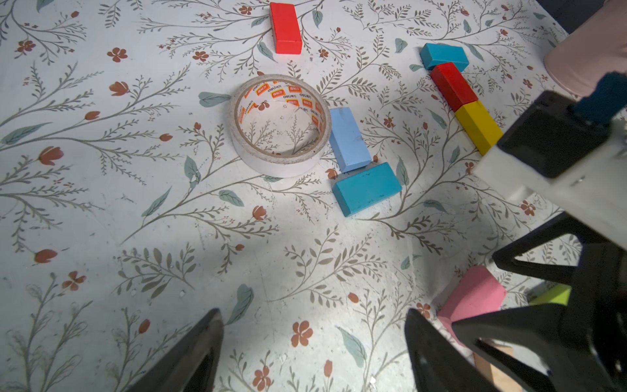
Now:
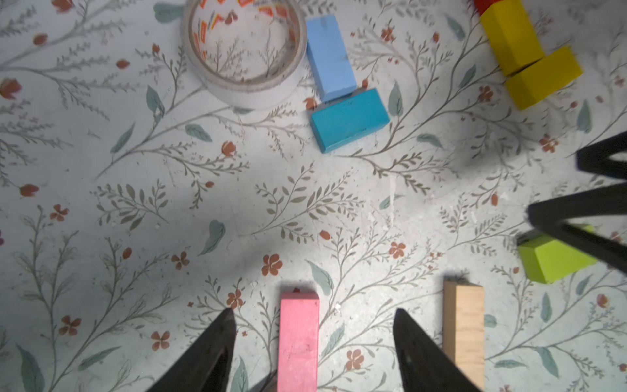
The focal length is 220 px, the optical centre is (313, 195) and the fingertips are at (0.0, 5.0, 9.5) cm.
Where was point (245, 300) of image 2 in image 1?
[274, 378]
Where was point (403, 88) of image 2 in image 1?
[406, 162]
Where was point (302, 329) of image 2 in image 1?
out of view
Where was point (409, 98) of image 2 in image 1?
[413, 170]
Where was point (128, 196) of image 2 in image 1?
[154, 261]
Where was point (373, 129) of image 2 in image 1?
[388, 195]
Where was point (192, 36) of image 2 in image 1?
[237, 117]
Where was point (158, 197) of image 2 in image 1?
[186, 261]
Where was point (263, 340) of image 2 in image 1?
out of view
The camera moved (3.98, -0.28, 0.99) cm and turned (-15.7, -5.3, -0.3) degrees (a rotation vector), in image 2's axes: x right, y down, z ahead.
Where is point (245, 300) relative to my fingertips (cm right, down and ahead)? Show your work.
Match in image 1: (274, 378)
Lens distortion: small
Without the rotation = (274, 378) rotated by (15.7, 5.3, 0.3) degrees = (299, 292)
Parallax in x = 299 − 245 = 54 px
Pixels from centre = 299 − 313 = -14 px
Depth = (focal length × move right − pixels from centre × move ahead) ÷ parallax = (220 × 3.98 − (-14) × 0.99) ÷ 54 = (875.6 − (-13.86)) ÷ 54 = 889.46 ÷ 54 = 16.5 cm
Right of the camera ≈ -5.1 cm
Down from the camera ≈ 7.4 cm
Offset = (right, down, depth) − fingertips = (-5.1, 7.4, 16.5) − (0.0, 5.0, 9.5) = (-5.1, 2.4, 7.0) cm
Would the fingertips close on that exact spot? no
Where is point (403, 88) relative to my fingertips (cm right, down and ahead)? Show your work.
Match in image 1: (406, 162)
Lens distortion: small
Without the rotation = (406, 162) rotated by (15.7, 5.3, 0.3) degrees = (441, 93)
Parallax in x = 441 − 403 = 38 px
Pixels from centre = 441 − 313 = 128 px
Depth = (focal length × move right − pixels from centre × move ahead) ÷ parallax = (220 × 3.98 − 128 × 0.99) ÷ 38 = (875.6 − 126.72) ÷ 38 = 748.88 ÷ 38 = 19.7 cm
Right of the camera ≈ 8.1 cm
Down from the camera ≈ -9.0 cm
Offset = (right, down, depth) − fingertips = (8.1, -9.0, 19.7) − (0.0, 5.0, 9.5) = (8.1, -14.0, 10.2) cm
Would the fingertips close on that exact spot? no
